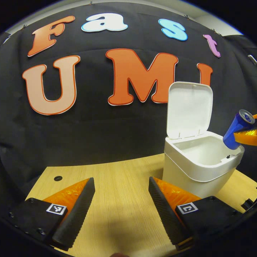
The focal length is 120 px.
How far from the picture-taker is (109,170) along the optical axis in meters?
0.587

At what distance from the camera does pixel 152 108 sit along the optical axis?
1.856 ft

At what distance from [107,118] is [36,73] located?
1.499 feet

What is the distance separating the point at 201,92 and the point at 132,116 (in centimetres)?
34.3

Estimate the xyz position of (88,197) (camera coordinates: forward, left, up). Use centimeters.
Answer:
(10.6, 4.6, -9.3)

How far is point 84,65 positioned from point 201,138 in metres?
0.590

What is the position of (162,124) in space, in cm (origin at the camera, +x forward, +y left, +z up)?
(61.3, -18.7, 2.8)

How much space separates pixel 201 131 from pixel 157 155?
40.1 centimetres

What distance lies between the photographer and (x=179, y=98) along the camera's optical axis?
0.316 meters

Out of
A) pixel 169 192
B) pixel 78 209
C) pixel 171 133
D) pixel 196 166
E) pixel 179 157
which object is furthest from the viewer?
pixel 171 133

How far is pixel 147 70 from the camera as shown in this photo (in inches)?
18.92

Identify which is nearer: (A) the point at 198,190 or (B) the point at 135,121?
(A) the point at 198,190

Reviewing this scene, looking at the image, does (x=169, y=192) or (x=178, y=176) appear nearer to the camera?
(x=169, y=192)

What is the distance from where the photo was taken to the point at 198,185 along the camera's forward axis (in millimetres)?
197

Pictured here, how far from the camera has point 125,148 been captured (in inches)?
24.52

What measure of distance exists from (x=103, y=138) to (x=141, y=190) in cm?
34.4

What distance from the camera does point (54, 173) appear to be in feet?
1.730

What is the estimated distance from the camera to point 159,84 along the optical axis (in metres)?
0.521

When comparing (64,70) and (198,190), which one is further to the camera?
(64,70)

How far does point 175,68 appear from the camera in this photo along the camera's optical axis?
1.629 feet

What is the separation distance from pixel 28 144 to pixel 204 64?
3.996 ft

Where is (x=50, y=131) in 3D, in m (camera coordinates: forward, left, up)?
(0.490, 0.402, -0.015)

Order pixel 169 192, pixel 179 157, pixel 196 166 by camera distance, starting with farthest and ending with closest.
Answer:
1. pixel 179 157
2. pixel 196 166
3. pixel 169 192
